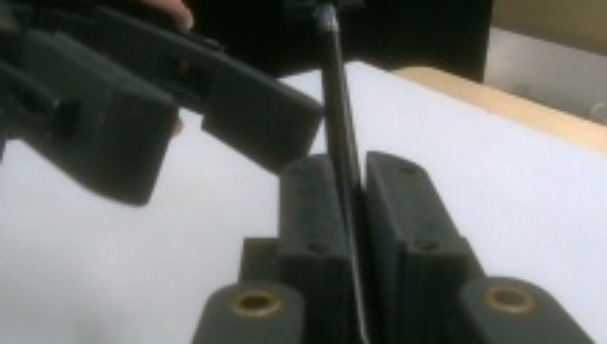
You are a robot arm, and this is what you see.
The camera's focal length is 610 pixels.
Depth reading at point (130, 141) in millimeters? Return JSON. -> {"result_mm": 118}
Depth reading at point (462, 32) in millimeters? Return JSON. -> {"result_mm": 1357}
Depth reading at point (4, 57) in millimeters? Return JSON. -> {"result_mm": 131}
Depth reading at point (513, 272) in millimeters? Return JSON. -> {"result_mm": 340}
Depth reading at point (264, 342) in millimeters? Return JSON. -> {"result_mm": 64}
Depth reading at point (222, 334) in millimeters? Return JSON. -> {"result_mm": 65}
